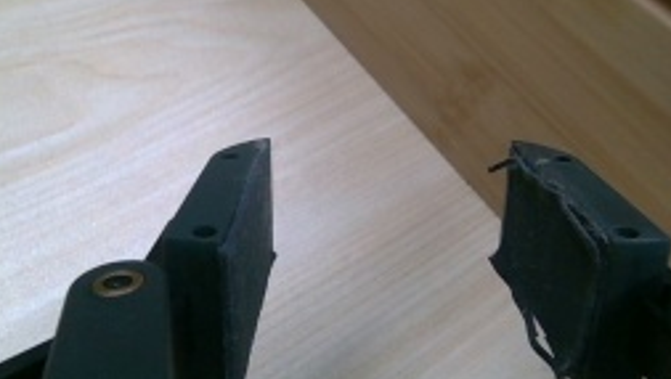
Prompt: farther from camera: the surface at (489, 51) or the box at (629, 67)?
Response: the surface at (489, 51)

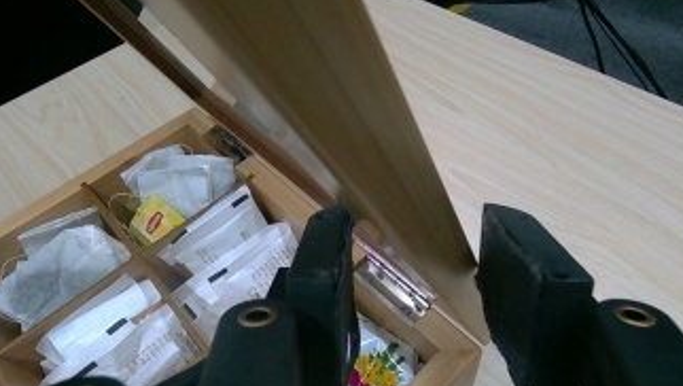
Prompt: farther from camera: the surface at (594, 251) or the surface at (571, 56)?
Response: the surface at (571, 56)

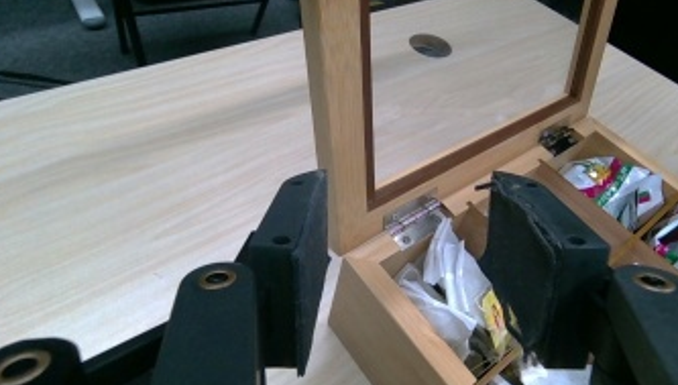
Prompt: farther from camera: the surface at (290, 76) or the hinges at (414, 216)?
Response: the surface at (290, 76)

